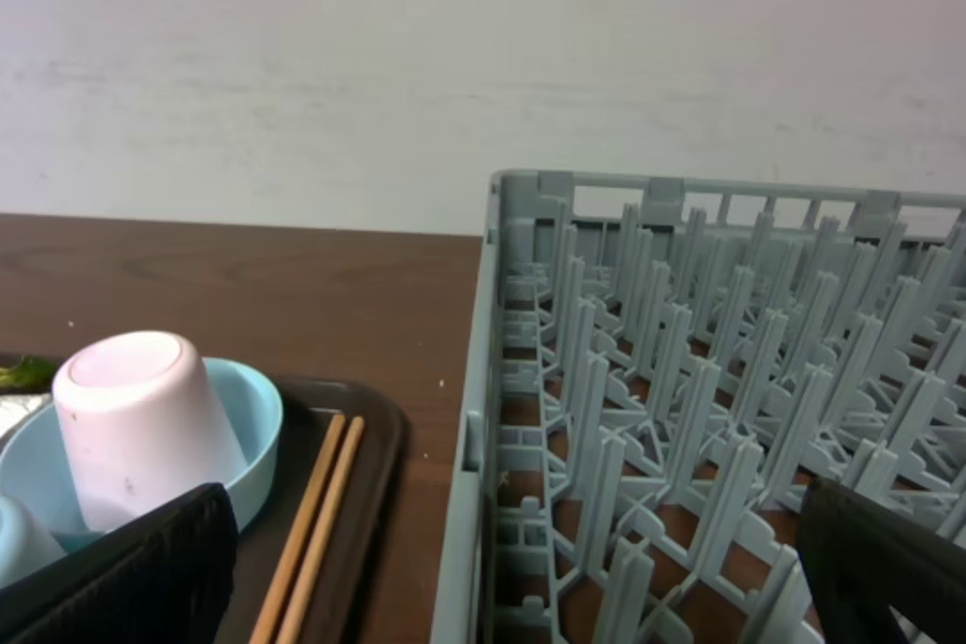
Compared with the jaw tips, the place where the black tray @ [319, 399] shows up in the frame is higher.
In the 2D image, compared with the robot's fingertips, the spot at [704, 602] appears lower.
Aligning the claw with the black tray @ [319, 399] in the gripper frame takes 11.8 cm to the left and 12.8 cm down.
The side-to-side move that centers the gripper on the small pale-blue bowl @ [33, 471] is 22.0 cm to the left.
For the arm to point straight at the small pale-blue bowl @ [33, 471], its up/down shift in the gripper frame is 10.4 cm down.
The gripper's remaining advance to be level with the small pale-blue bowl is 14.1 cm.
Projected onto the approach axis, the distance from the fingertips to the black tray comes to 24.1 cm.
